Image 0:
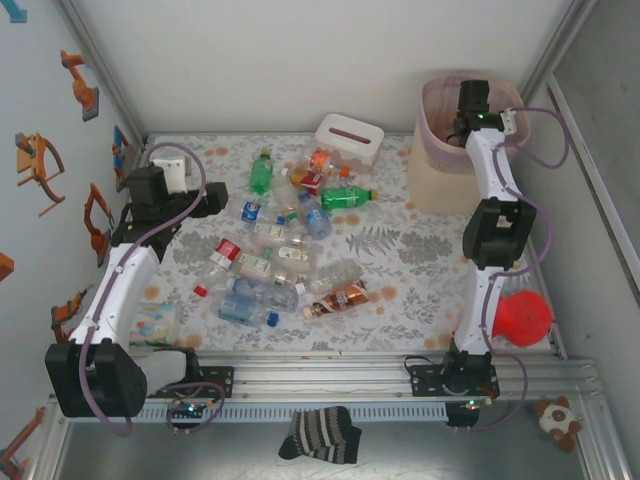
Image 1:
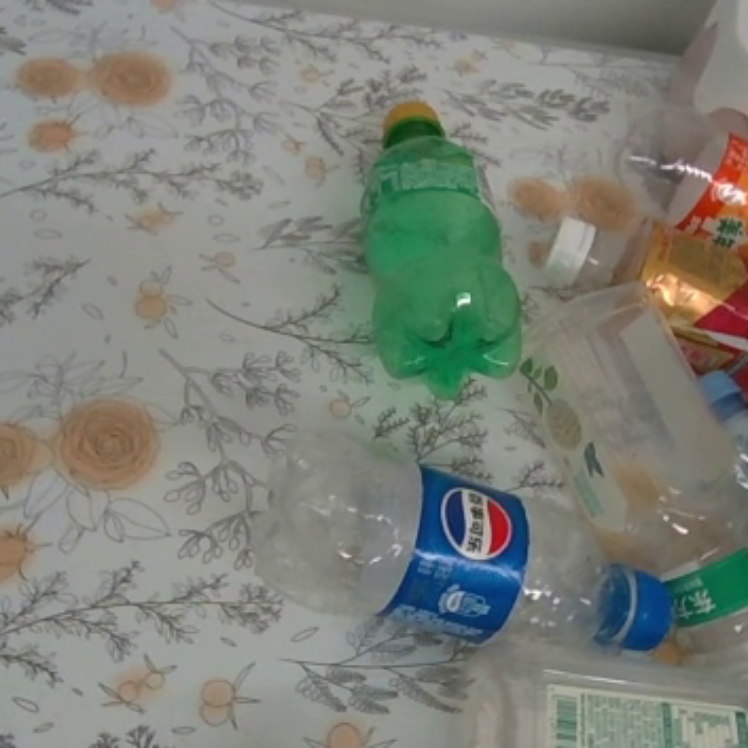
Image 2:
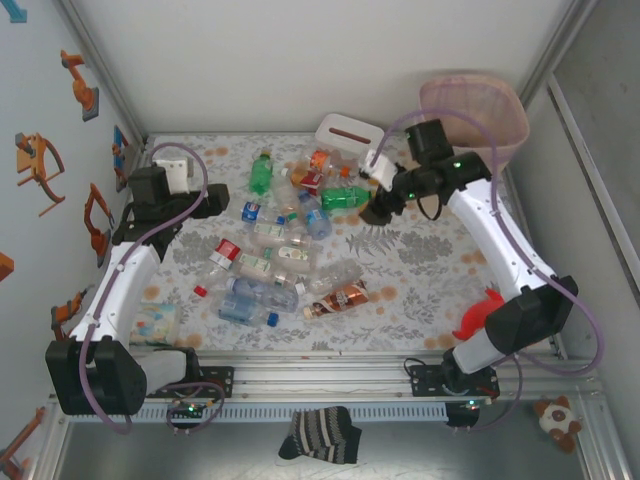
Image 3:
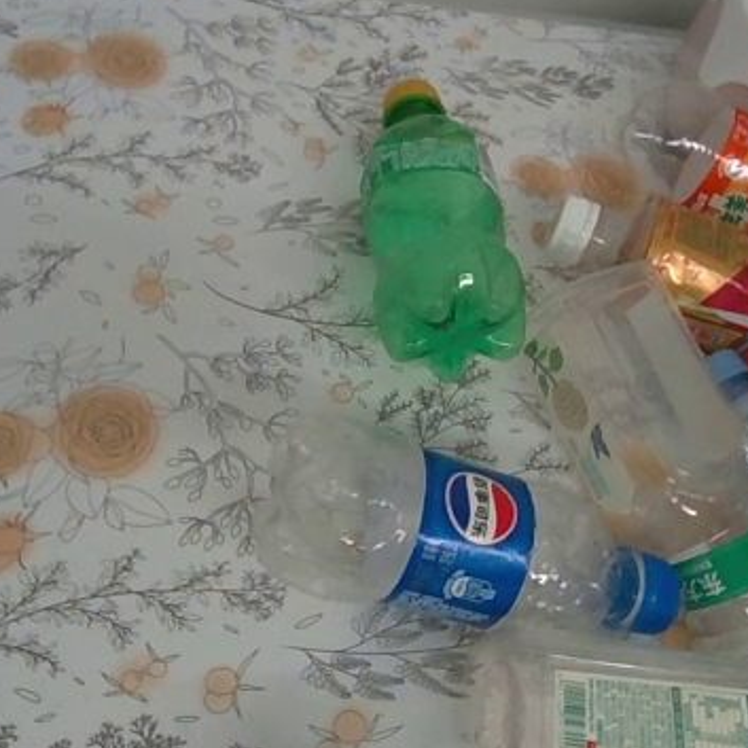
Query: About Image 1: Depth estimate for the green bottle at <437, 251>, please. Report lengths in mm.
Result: 345 millimeters
